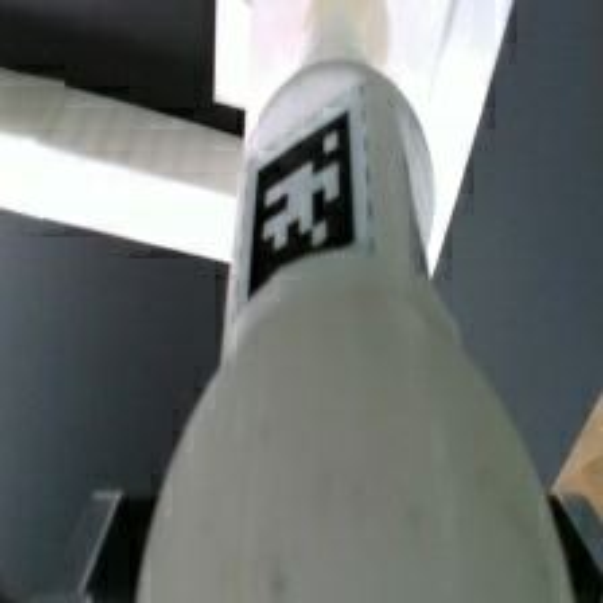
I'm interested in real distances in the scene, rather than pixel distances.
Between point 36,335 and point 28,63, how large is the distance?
0.092m

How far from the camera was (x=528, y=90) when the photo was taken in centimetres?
19.8

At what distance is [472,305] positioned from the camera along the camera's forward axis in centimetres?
24.4

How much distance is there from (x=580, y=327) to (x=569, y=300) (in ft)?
0.055

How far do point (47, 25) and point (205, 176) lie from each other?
0.076m

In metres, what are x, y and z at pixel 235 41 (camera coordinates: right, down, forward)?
(-0.030, -0.060, 0.179)

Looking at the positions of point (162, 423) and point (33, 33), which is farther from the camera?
point (162, 423)

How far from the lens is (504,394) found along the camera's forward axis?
0.894 ft

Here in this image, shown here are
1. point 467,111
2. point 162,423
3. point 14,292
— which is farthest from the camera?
point 162,423

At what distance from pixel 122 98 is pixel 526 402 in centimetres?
25.6

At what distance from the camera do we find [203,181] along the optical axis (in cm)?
17.5

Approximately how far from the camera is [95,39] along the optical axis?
0.182 m

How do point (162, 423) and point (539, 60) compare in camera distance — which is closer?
point (539, 60)

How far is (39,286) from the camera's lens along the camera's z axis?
0.226 metres

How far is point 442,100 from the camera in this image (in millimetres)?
165

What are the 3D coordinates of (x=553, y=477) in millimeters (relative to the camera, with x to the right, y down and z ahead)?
(178, 73, 306)

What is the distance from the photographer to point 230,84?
0.614ft
